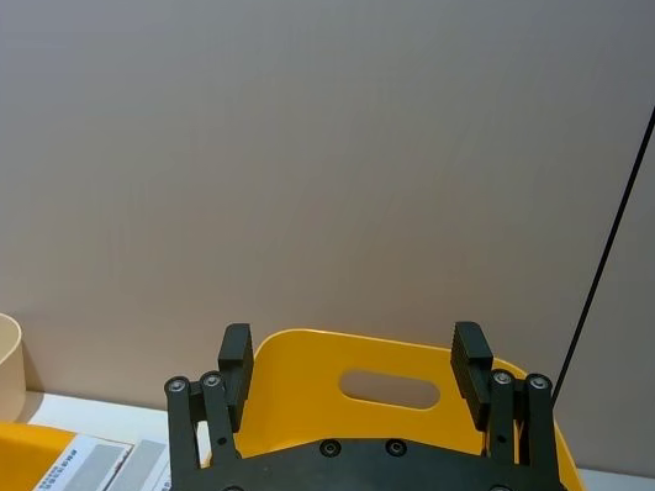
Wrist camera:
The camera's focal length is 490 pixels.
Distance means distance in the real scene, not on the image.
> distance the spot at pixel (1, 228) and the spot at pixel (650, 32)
~0.478 m
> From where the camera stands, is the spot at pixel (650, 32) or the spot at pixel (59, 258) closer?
the spot at pixel (650, 32)
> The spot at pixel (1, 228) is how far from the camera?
~0.386 m
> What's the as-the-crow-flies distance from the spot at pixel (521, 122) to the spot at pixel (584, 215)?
~0.081 m
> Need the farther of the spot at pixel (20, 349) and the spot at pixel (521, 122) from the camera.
the spot at pixel (20, 349)
